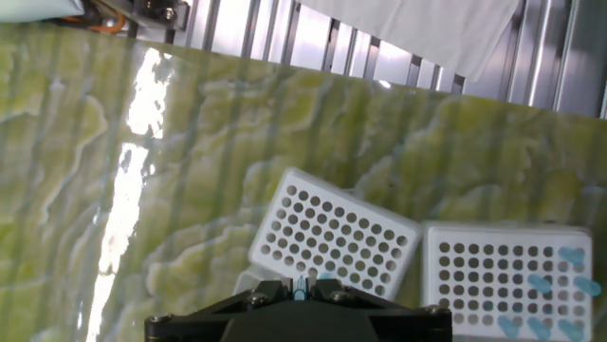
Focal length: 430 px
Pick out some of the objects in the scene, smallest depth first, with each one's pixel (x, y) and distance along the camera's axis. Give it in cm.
- white pipette tip rack: [534, 283]; 30.9 cm
- white pipette tip rack: [310, 226]; 33.5 cm
- white cloth: [461, 37]; 37.9 cm

